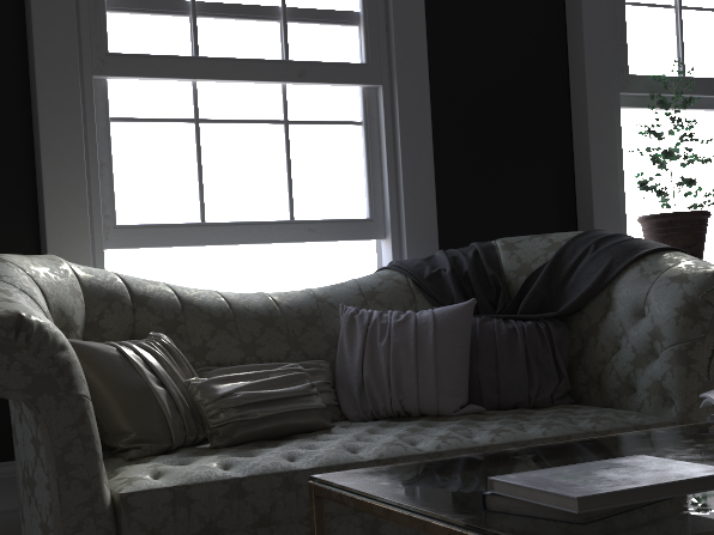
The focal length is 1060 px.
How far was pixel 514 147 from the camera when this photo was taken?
549 centimetres

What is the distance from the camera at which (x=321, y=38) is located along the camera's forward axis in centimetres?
493

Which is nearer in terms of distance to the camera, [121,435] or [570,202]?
[121,435]

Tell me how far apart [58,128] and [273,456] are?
6.12ft

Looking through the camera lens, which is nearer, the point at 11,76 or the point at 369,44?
the point at 11,76

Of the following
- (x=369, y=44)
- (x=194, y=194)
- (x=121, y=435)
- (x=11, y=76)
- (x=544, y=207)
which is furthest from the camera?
(x=544, y=207)

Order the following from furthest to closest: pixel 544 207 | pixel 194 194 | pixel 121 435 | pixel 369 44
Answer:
pixel 544 207
pixel 369 44
pixel 194 194
pixel 121 435

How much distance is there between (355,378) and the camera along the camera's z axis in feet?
13.0

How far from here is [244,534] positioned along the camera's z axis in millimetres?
3004

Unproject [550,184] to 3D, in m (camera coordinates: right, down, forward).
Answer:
(1.00, -0.43, 5.58)

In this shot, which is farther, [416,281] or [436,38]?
[436,38]

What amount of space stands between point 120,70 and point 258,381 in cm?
164

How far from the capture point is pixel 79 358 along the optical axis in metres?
3.39

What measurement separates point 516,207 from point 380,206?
0.82 metres

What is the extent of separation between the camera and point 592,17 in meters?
5.58

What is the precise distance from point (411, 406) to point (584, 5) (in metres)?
2.66

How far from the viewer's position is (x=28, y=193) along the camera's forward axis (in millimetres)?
4380

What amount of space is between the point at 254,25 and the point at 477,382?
6.28 feet

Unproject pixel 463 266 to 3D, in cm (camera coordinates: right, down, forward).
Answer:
(44, 0, 449)

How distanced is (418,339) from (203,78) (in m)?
1.56

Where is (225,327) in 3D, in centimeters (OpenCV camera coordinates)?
(-50, 23, 401)

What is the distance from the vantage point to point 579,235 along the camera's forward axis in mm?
4397

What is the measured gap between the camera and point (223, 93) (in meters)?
4.76
